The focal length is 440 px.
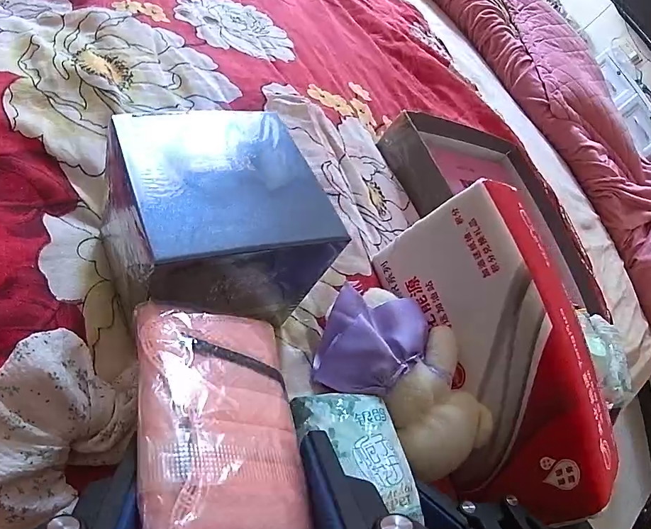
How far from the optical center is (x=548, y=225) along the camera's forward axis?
449 millimetres

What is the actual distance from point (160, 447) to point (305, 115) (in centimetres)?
24.8

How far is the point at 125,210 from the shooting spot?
13.7 cm

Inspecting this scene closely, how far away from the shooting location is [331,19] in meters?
0.445

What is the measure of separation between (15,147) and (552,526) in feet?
1.075

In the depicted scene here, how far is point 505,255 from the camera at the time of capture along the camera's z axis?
197 millimetres

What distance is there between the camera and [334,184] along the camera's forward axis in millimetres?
266

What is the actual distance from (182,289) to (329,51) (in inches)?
13.37

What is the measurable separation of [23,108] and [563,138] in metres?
0.867

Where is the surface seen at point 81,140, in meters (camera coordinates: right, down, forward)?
(-0.121, -0.069, 0.193)

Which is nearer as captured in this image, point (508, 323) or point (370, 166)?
point (508, 323)

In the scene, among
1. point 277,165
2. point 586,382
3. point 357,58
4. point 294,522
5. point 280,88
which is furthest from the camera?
point 357,58

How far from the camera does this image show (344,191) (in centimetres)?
26.8

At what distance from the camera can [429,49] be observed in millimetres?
549

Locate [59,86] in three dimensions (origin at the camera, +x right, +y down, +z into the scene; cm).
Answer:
(-14.2, -10.8, 19.9)

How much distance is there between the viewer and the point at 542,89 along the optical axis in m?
0.760

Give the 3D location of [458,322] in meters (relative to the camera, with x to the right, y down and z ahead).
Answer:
(0.068, 0.027, 0.214)

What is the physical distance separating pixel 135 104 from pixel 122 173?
0.371 ft

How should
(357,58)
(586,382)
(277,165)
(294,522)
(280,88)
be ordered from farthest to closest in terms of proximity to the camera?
(357,58) > (280,88) > (586,382) > (277,165) > (294,522)

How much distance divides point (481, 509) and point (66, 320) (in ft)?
0.641

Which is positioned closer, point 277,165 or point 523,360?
point 277,165

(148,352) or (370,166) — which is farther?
(370,166)

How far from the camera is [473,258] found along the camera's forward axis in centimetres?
20.7
